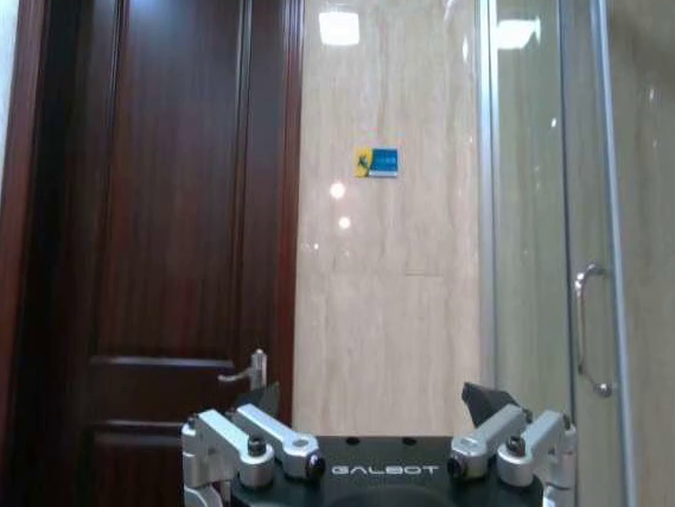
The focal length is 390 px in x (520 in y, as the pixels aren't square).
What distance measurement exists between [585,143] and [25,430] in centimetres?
140.2

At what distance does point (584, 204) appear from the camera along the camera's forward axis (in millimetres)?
615

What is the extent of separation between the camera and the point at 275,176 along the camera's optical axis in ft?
3.828

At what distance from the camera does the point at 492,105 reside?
41.12 inches

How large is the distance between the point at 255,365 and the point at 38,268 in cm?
63.1

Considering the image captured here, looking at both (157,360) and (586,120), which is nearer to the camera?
(586,120)

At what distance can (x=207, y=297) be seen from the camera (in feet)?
3.718

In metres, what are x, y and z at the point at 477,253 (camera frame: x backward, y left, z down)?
(-1.031, -0.382, -0.001)

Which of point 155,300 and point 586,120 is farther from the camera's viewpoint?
point 155,300

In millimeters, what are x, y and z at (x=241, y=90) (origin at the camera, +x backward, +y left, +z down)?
(-1208, 295, -376)

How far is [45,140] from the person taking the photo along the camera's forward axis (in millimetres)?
1117

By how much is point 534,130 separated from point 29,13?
1406 mm

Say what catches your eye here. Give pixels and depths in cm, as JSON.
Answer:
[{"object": "small blue-and-yellow wall sticker", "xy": [376, 164], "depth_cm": 106.8}, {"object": "door", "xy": [165, 238], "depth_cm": 115.9}]

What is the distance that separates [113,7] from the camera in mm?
1256

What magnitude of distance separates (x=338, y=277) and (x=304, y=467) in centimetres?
91.7

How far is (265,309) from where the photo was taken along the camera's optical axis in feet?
3.680

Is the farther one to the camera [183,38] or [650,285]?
[183,38]

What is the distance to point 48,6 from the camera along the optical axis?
3.737 feet
